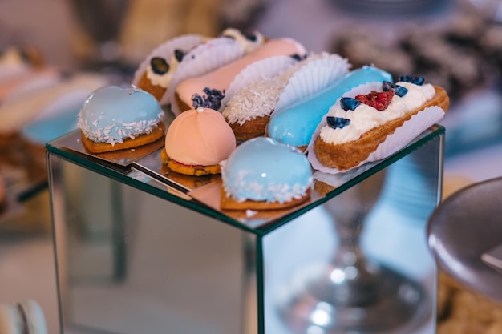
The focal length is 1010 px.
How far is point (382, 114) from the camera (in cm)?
65.7
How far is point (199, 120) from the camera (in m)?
0.647
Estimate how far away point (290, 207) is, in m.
0.608
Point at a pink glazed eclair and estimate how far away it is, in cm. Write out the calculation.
Position in the image: (226, 74)
Edge pixels: (176, 103), (295, 41)
Apparent size = √((295 − 176)² + (103 − 41)²) = 134 px
Real size ≈ 9.5 cm
Distance = focal length × real size / apparent size = 1010 × 9.5 / 134 = 71.6 cm
